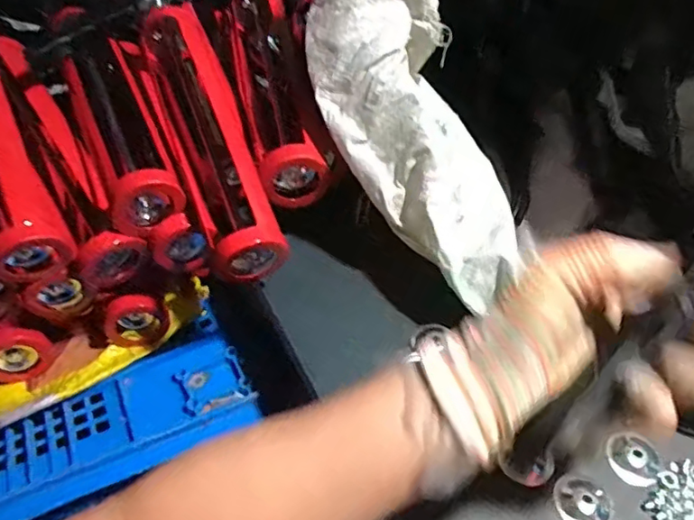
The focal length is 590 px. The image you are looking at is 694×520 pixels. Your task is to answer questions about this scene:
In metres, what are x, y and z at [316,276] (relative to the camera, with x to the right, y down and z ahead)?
(-0.024, 0.013, 0.461)

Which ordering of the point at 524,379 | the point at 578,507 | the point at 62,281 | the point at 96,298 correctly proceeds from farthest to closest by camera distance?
1. the point at 96,298
2. the point at 62,281
3. the point at 578,507
4. the point at 524,379

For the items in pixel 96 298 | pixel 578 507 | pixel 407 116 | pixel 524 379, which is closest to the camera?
pixel 524 379

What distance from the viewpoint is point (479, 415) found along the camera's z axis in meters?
0.276

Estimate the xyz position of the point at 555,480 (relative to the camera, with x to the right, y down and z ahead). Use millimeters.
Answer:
(125, 133, 355)

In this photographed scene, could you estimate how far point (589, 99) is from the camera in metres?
0.491

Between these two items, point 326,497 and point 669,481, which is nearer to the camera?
point 326,497

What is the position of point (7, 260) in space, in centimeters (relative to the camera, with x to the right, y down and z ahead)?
(-23.6, 0.0, 40.3)

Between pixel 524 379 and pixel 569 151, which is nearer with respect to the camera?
pixel 524 379

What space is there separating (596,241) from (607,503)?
0.566 ft

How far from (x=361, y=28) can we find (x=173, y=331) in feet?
0.996

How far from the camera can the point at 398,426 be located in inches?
11.04

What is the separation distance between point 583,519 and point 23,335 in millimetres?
434

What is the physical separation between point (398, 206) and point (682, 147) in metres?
0.209

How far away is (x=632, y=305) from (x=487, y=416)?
0.082 meters

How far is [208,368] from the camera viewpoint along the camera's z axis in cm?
49.5

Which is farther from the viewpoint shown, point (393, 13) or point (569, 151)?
point (569, 151)

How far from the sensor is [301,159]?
436mm

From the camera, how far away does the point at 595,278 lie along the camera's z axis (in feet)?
0.864

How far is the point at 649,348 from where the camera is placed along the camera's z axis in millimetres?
281

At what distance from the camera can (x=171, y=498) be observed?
11.32 inches

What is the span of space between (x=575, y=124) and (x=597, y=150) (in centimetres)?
2.9

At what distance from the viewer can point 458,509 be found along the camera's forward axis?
34.2 centimetres
